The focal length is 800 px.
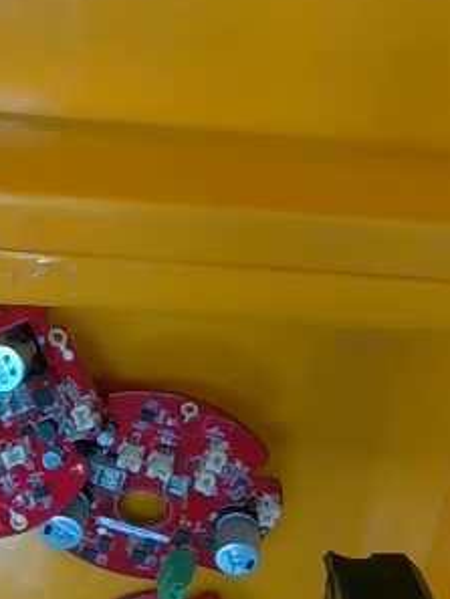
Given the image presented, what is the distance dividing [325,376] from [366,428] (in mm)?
28

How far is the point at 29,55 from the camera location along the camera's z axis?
235mm

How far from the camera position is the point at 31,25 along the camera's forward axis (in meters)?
0.231

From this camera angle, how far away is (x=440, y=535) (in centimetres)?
32.3

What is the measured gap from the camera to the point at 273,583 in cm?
33.1

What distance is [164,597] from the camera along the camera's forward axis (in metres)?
0.306

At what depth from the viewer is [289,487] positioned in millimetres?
311

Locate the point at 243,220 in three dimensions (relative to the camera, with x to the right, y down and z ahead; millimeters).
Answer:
(4, -20, 198)

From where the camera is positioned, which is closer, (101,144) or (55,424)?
(101,144)

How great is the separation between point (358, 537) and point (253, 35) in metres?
0.197

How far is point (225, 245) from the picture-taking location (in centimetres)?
20.1

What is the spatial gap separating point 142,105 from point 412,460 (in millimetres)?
168

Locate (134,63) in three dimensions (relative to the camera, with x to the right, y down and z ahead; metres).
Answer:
(-0.028, -0.073, 0.240)

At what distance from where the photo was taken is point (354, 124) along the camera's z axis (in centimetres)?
25.6

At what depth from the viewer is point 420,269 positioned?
209 mm

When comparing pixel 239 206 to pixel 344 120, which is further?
pixel 344 120

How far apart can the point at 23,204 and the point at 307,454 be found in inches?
6.33

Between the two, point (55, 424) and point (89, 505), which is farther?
point (89, 505)

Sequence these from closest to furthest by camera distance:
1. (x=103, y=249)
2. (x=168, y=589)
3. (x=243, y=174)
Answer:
(x=103, y=249), (x=243, y=174), (x=168, y=589)

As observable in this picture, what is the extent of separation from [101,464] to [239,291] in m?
0.110

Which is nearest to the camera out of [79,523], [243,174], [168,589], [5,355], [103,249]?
[103,249]

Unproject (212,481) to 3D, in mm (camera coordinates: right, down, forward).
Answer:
(-5, 63, 287)

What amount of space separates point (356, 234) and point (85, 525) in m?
0.167
